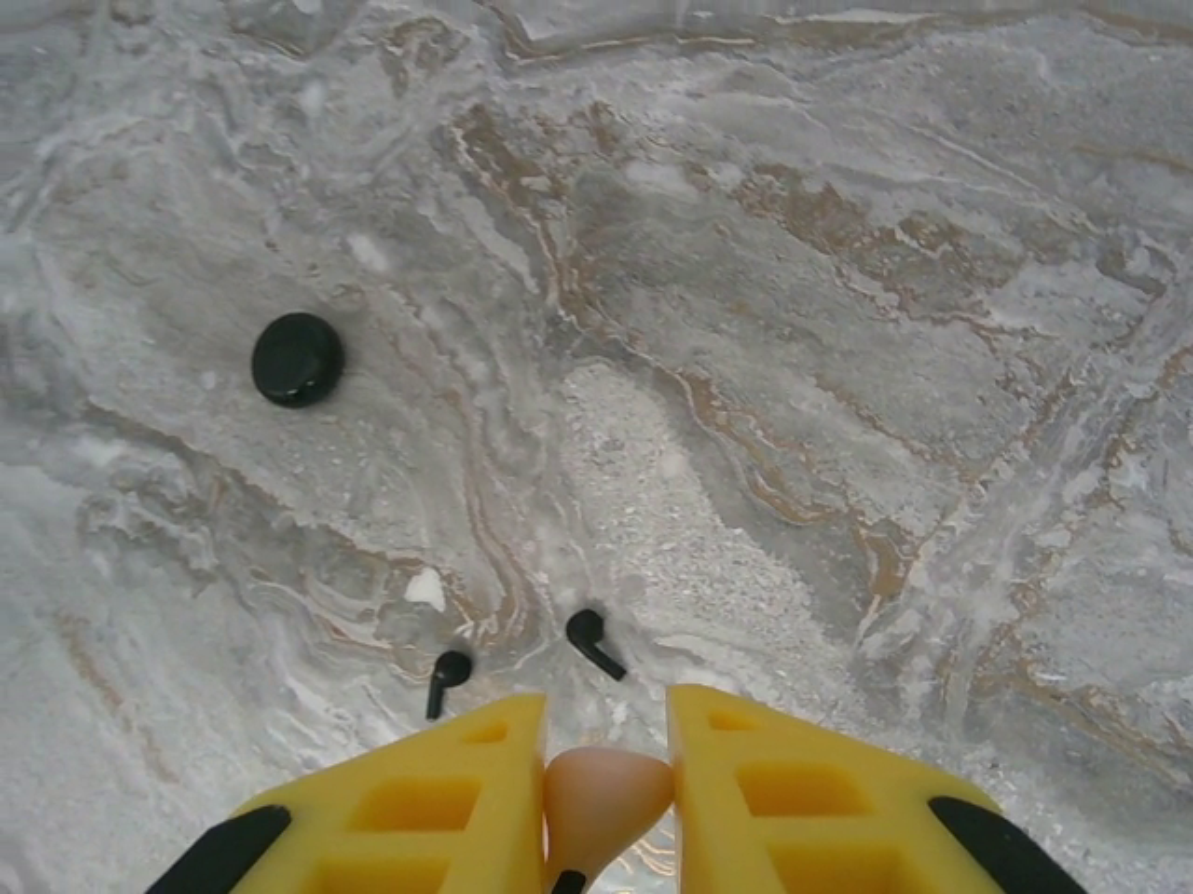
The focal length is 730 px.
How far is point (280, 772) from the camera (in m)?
0.338
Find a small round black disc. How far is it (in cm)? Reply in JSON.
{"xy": [301, 349], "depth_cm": 35.8}
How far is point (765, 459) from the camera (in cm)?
30.1
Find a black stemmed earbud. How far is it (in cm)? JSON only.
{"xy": [453, 665], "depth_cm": 31.6}
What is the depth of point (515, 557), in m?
0.325
